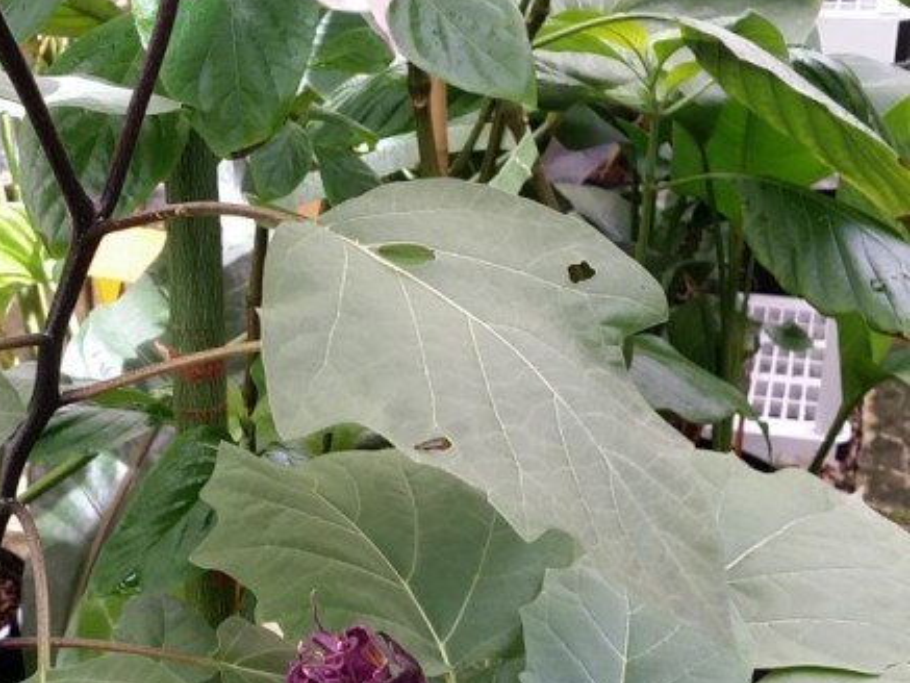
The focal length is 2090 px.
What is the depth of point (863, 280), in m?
0.795
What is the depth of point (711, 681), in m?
0.599
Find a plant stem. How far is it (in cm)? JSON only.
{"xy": [71, 269], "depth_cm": 55.1}
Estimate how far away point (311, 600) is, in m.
0.603
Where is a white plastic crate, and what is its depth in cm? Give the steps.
Location: (792, 382)
Opposite edges: (790, 296), (796, 465)
Apparent size = sqrt((796 - 790)^2 + (465 - 296)^2) = 169 px
Actual size ≈ 10.3 cm
Distance from the camera = focal length * actual size / apparent size = 2090 * 10.3 / 169 = 127.4 cm
